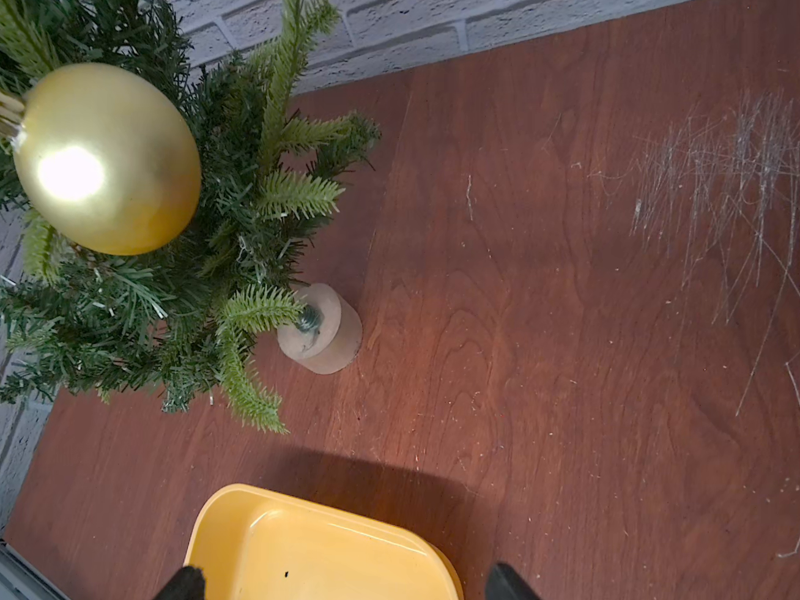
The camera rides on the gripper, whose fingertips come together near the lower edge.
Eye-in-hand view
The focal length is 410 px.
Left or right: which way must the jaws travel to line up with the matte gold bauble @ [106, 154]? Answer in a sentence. Relative to my fingers, the matte gold bauble @ [106, 154] is on my left.
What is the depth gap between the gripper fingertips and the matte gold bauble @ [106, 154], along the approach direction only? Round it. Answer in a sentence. Ignoring sideways offset, the matte gold bauble @ [106, 154] is ahead of the fingertips along the gripper's pointing direction by 7cm.
